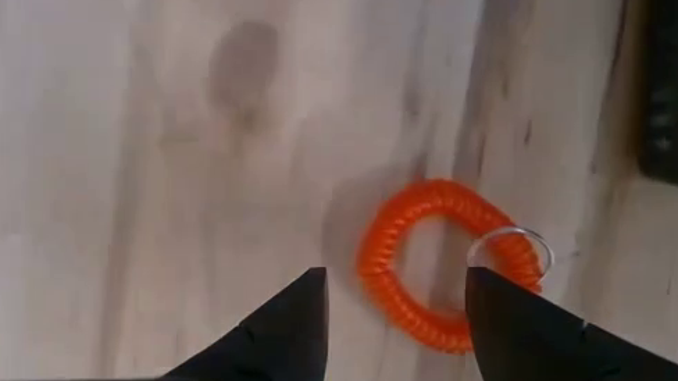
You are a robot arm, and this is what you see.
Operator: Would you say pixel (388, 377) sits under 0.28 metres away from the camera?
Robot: Yep
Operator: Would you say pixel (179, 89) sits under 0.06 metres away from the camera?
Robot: Nope
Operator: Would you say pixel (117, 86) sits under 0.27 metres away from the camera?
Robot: Yep
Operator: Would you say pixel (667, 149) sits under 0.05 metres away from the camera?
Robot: Nope
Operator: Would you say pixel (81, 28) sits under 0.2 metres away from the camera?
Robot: Yep
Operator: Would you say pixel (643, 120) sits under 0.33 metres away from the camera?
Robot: Yep
